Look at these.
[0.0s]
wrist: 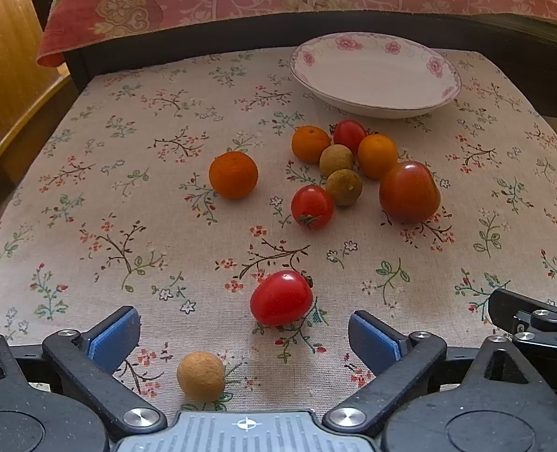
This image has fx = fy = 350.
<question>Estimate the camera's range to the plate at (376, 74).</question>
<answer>35.8 cm.</answer>
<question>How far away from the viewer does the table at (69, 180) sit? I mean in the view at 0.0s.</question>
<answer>28.6 cm.</answer>
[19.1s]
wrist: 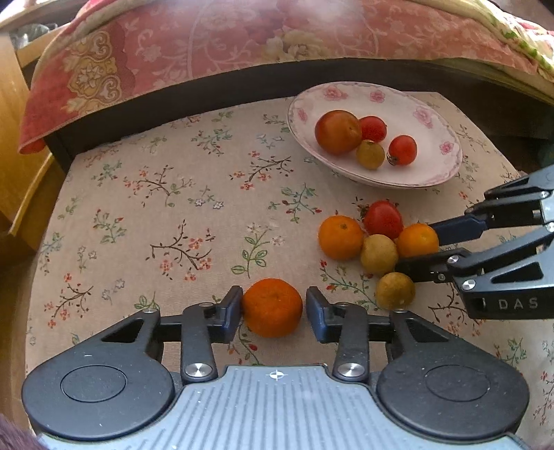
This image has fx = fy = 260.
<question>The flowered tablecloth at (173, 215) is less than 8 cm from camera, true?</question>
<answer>Nope.</answer>
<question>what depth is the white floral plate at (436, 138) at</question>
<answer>22.9 cm.</answer>
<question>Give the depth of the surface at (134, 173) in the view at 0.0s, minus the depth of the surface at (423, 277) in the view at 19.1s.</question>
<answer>14.4 cm.</answer>
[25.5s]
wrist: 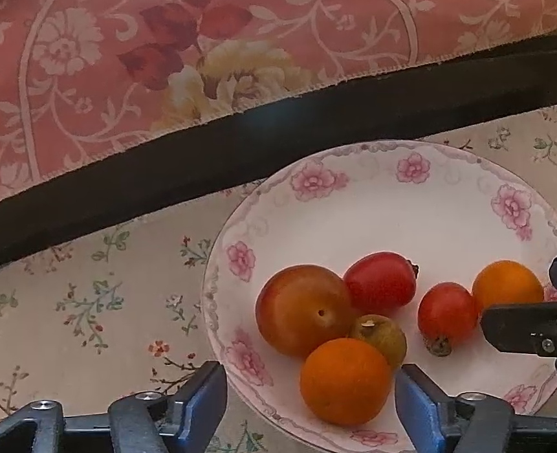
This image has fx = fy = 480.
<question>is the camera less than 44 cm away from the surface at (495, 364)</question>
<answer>Yep.</answer>
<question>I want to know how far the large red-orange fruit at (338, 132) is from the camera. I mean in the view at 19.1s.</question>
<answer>20.4 cm.</answer>
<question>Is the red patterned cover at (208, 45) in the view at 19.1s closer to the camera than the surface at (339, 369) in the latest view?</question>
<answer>Nope.</answer>
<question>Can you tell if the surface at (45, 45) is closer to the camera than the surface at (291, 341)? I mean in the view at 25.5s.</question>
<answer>Nope.</answer>
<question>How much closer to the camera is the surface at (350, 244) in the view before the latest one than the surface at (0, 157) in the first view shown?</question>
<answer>44.2 cm.</answer>
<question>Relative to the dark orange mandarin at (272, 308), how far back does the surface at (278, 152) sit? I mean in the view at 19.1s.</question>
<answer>11.7 cm.</answer>
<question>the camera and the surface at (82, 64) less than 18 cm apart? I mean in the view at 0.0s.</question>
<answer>Nope.</answer>
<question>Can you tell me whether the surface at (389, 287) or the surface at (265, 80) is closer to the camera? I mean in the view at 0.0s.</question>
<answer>The surface at (389, 287).</answer>
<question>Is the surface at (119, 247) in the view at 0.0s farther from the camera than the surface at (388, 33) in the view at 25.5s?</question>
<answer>Nope.</answer>
